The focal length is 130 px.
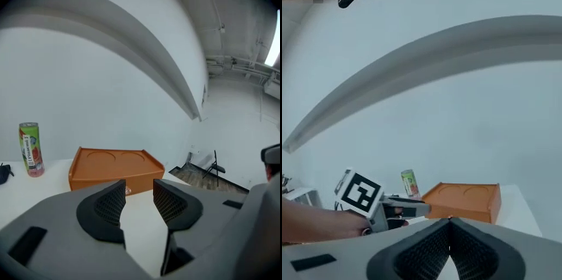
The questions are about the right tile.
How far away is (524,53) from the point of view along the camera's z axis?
0.456 meters

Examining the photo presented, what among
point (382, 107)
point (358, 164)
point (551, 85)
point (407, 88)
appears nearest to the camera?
point (551, 85)

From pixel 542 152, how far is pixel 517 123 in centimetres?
19.9

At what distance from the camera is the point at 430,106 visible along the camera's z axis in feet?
2.276

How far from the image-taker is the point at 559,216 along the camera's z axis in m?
0.405

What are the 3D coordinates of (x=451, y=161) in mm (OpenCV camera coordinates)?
(154, 114, 673)

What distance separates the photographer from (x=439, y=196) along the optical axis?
0.426 metres

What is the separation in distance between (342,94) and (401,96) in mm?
497

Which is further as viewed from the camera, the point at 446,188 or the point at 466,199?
the point at 446,188

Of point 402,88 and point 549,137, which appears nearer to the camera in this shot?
point 549,137

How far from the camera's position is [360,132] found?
0.950m

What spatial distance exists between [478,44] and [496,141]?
51.0 cm

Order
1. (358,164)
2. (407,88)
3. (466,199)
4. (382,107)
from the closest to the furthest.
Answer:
(466,199)
(407,88)
(382,107)
(358,164)

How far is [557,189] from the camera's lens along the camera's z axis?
42.4cm

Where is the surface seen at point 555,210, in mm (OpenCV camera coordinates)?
(732, 392, 422)

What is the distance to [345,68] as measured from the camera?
2.437 feet

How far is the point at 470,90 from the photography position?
0.596 meters

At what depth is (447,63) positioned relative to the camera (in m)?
0.631

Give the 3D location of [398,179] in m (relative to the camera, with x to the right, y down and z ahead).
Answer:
(-0.159, 0.257, 0.846)

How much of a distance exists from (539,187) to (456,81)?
0.709m

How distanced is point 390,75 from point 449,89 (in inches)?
15.10

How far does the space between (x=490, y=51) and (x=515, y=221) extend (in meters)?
0.739

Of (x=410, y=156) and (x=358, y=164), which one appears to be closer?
(x=410, y=156)
